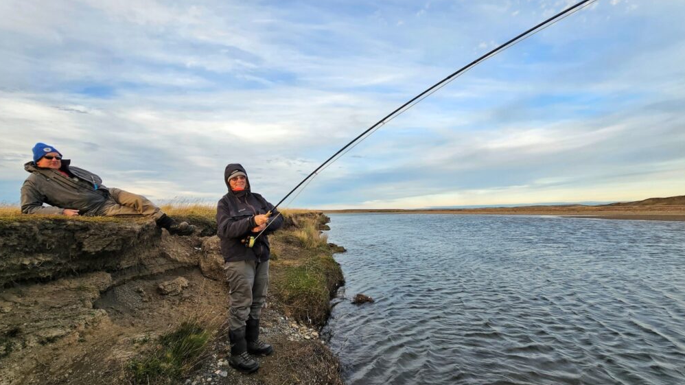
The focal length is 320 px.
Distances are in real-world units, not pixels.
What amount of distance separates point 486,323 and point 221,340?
610 cm

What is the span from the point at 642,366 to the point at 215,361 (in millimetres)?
7031

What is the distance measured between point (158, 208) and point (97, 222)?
2.07 m

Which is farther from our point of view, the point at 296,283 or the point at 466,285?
the point at 466,285

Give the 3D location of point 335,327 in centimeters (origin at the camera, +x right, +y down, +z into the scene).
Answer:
(-16, 329, 788)

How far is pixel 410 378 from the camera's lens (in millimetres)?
5561

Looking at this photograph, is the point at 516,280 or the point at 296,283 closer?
the point at 296,283

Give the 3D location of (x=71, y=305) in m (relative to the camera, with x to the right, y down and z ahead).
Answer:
(-3.87, 1.61, 4.63)

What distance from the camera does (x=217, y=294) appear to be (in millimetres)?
7061

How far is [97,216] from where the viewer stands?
623cm

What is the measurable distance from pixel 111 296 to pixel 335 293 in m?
6.74

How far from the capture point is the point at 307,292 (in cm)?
796

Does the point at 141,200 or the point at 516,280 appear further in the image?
the point at 516,280

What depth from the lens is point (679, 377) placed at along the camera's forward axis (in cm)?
515

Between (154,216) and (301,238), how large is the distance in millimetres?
9234

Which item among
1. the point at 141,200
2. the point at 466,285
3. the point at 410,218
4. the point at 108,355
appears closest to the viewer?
the point at 108,355

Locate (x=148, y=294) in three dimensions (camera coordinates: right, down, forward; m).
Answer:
(-3.65, 1.92, 6.11)

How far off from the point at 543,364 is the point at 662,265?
36.9 ft

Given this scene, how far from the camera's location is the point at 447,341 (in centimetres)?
693

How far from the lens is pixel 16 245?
4469 mm

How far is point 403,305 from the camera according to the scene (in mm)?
9407

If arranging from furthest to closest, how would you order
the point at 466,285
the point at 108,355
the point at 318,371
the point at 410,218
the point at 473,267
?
1. the point at 410,218
2. the point at 473,267
3. the point at 466,285
4. the point at 318,371
5. the point at 108,355

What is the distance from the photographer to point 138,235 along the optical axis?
6234 mm
